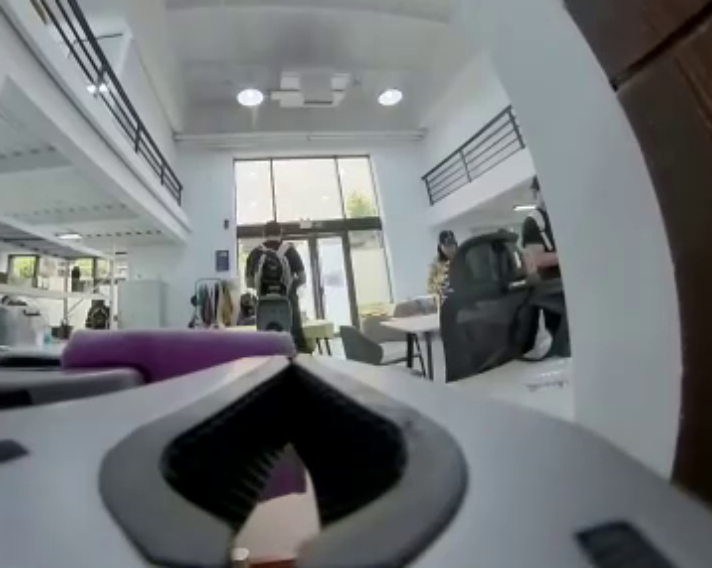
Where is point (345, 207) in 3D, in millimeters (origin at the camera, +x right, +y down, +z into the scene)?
(-196, -1536, 5970)

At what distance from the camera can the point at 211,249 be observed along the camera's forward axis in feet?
16.543

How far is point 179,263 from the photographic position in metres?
4.828

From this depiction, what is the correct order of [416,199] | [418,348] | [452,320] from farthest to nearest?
[416,199]
[418,348]
[452,320]

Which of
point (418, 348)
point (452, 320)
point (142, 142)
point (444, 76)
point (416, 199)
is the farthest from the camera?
point (416, 199)

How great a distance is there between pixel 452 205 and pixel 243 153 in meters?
4.284

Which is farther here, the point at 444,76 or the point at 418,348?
the point at 444,76

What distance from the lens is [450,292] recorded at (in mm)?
795

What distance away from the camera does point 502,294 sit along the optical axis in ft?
2.711

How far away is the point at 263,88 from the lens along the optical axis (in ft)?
15.003

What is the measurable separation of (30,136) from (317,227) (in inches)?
187.99

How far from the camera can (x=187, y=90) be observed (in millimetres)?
4184

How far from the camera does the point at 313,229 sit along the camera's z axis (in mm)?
5718

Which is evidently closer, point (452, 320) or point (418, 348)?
point (452, 320)

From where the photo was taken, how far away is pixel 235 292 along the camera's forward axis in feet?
15.988

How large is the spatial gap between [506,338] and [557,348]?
0.144 meters

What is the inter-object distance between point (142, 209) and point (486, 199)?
5234mm

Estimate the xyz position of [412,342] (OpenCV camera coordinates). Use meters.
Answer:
(0.412, 0.428, 2.260)

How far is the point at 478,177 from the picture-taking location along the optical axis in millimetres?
4905

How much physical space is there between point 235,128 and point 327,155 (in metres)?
2.041

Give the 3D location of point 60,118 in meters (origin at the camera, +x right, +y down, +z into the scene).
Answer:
(-1.970, -1.027, 1.200)

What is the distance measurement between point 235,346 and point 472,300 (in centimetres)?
73.9

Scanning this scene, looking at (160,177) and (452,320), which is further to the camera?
(160,177)
